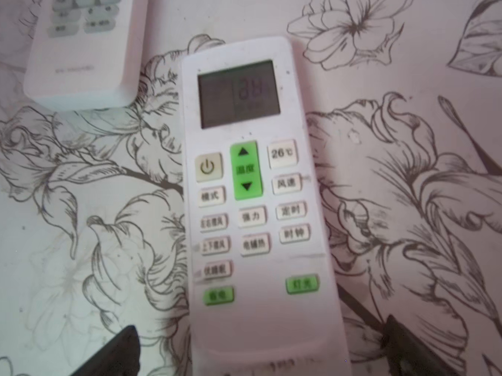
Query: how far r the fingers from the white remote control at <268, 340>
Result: 0.7 cm
